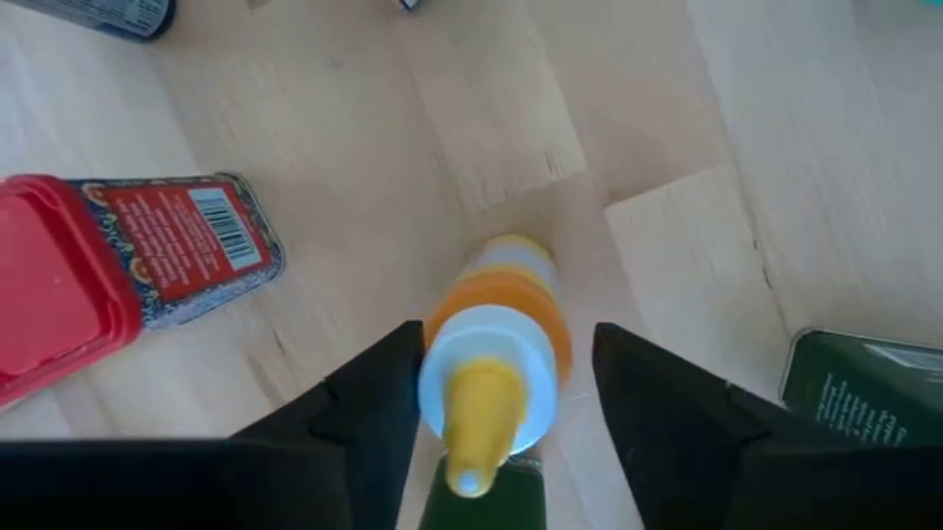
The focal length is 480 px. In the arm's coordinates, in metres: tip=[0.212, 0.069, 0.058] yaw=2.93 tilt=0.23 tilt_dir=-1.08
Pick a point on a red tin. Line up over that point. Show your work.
Red tin: at (120, 265)
Going straight down, the gripper lands at: (515, 343)
Error right in the picture ≈ -0.098 m
Error up in the picture ≈ 0.015 m
Picture right, in the arm's axes = (cos(yaw), sin(yaw)) = (cos(2.93), sin(2.93)) = (-0.978, 0.210)
Picture up, in the arm's axes = (-sin(yaw), cos(yaw)) = (-0.210, -0.978)
Move = error right × picture right + error up × picture up = -0.098 × (-0.978, 0.210) + 0.015 × (-0.210, -0.978) = (0.093, -0.035) m
Target = tip + move = (0.212, 0.069) + (0.093, -0.035) = (0.305, 0.034) m
Distance to move = √(0.093² + (-0.035)²) = 0.099 m
Lined up before moving (within 0.02 m)? 0.099 ≥ 0.02, so no
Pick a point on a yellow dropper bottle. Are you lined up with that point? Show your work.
Yellow dropper bottle: at (491, 367)
Going straight down, the gripper lands at: (515, 343)
Error right in the picture ≈ -0.003 m
Error up in the picture ≈ 0.004 m
Picture right, in the arm's axes = (cos(yaw), sin(yaw)) = (cos(2.93), sin(2.93)) = (-0.978, 0.210)
Picture up, in the arm's axes = (-sin(yaw), cos(yaw)) = (-0.210, -0.978)
Move = error right × picture right + error up × picture up = -0.003 × (-0.978, 0.210) + 0.004 × (-0.210, -0.978) = (0.002, -0.005) m
Target = tip + move = (0.212, 0.069) + (0.002, -0.005) = (0.214, 0.064) m
Distance to move = √(0.002² + (-0.005)²) = 0.005 m
Lined up (within 0.02 m)? 0.005 < 0.02, so yes
